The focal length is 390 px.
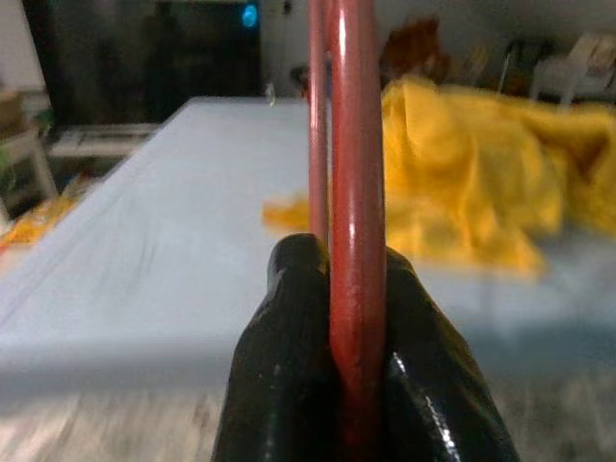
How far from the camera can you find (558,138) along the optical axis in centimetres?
31.4

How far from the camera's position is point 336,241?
0.200 feet

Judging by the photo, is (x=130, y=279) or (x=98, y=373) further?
(x=130, y=279)

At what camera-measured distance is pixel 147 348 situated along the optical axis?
0.672ft

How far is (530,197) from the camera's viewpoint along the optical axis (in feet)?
0.959

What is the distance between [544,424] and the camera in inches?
39.60

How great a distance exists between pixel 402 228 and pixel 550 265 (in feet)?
0.341

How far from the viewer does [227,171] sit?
0.461 m

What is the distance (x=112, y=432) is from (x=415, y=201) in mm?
982

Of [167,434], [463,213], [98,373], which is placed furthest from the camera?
[167,434]

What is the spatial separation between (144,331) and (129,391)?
31mm

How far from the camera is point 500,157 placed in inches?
11.61

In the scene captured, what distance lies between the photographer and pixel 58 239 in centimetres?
30.8

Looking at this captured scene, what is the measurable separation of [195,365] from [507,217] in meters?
0.235

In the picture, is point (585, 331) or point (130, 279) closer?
point (585, 331)

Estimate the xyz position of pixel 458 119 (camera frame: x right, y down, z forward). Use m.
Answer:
(0.117, -0.089, 0.314)

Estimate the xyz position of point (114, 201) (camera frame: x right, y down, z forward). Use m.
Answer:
(-0.191, -0.029, 0.380)

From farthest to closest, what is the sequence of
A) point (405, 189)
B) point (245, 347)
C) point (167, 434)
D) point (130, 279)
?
point (167, 434) → point (405, 189) → point (130, 279) → point (245, 347)

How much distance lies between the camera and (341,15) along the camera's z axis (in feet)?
0.217

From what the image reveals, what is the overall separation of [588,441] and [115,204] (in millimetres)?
1178

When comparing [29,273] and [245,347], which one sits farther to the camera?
[29,273]

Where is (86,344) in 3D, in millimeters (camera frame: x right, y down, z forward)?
(-118, 59, 206)

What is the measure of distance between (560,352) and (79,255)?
0.317m
